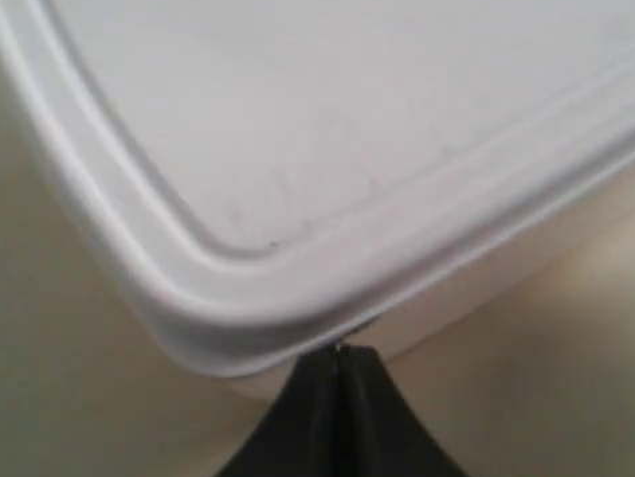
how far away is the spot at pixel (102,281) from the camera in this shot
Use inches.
7.0 in.
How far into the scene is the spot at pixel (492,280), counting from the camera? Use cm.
16.7 cm.
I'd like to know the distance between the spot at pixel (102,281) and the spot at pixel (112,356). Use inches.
0.8 in.
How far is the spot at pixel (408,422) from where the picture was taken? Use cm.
9.0 cm.
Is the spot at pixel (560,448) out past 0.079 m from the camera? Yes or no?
Yes.
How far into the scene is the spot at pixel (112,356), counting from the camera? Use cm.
16.7 cm.
